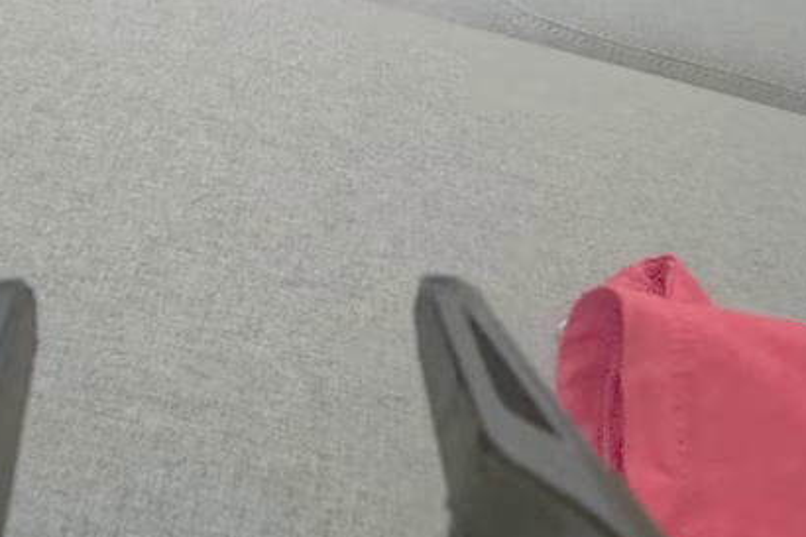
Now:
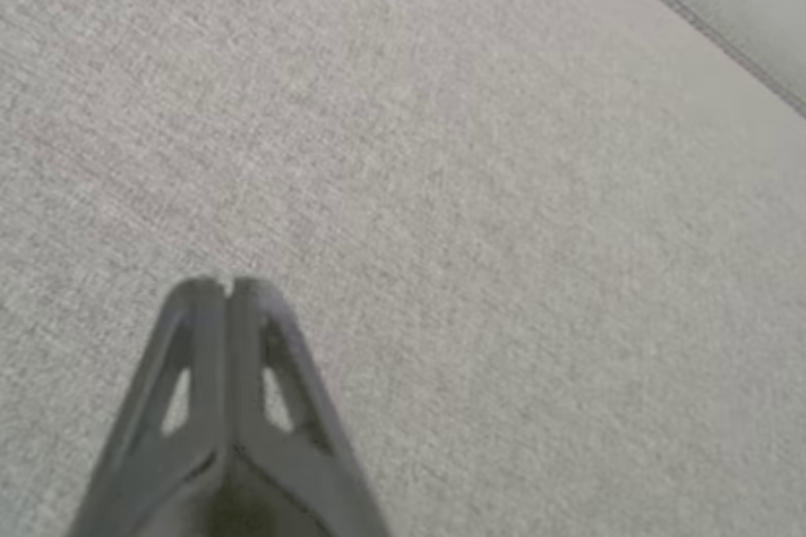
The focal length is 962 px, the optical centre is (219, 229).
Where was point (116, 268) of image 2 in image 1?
[170, 465]
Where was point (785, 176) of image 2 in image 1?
[785, 184]
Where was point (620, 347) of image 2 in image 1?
hidden
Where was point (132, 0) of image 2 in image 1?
[134, 255]
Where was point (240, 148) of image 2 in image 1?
[249, 338]
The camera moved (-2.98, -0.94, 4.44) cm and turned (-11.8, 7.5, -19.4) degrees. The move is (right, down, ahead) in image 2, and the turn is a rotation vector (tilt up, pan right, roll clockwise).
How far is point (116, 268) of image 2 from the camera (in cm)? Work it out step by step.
Match in image 1: (170, 465)
Lens distortion: small
Corrected for the turn = (170, 465) rotated by (11.8, -7.5, 19.4) degrees = (5, 218)
Shift in x = 5 - 116 = -111 px
Pixels from centre = 5 - 219 = -214 px
Depth = (focal length * move right - pixels from centre * move ahead) / shift = (962 * (-2.98) - (-214) * 4.44) / (-111) = (-2866.76 - (-950.16)) / (-111) = -1916.6 / (-111) = 17.3 cm
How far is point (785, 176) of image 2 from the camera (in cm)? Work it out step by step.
Match in image 1: (785, 184)
Lens distortion: small
Corrected for the turn = (785, 184) rotated by (11.8, -7.5, 19.4) degrees = (650, 157)
Shift in x = 650 - 785 = -135 px
Pixels from centre = 650 - 219 = 431 px
Depth = (focal length * move right - pixels from centre * move ahead) / shift = (962 * (-2.98) - 431 * 4.44) / (-135) = (-2866.76 - 1913.64) / (-135) = -4780.4 / (-135) = 35.4 cm
